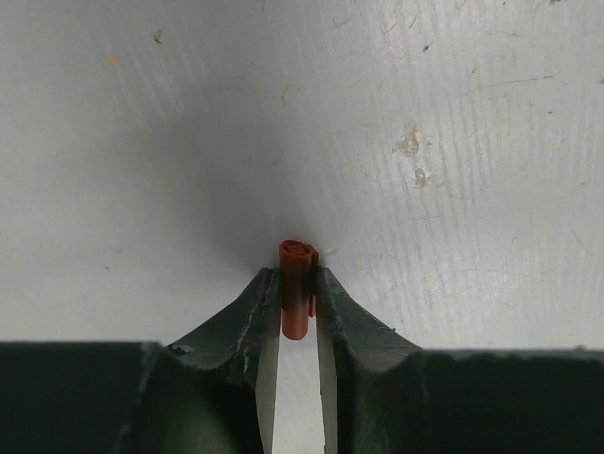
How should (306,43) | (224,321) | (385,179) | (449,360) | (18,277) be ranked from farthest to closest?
1. (18,277)
2. (385,179)
3. (306,43)
4. (224,321)
5. (449,360)

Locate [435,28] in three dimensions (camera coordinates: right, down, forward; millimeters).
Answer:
(37, -56, 108)

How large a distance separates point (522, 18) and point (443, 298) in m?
0.100

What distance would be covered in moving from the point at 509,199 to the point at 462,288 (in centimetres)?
4.0

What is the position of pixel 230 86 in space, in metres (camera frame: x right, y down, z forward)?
(-0.022, -0.042, 0.117)

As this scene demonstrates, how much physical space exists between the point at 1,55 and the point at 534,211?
17.8 centimetres

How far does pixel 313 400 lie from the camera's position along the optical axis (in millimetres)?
191

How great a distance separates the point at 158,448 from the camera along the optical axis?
32 mm

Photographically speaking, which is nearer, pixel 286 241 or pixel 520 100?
pixel 520 100

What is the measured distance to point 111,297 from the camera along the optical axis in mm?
160

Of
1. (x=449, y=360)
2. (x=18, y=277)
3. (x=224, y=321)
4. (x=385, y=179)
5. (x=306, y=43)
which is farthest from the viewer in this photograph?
(x=18, y=277)

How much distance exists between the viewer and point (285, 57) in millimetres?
113

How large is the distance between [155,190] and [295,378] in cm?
10.8

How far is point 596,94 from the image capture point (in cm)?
11.7

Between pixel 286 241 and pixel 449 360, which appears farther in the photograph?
pixel 286 241

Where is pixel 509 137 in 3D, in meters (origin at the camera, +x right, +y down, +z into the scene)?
(0.066, -0.028, 0.123)

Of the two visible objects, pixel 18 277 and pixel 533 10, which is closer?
pixel 533 10

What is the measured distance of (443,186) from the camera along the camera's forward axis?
13.2cm

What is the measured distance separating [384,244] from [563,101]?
0.234 feet

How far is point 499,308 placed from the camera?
0.521 ft

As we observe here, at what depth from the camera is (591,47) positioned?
110 millimetres

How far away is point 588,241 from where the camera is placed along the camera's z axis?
0.466 feet
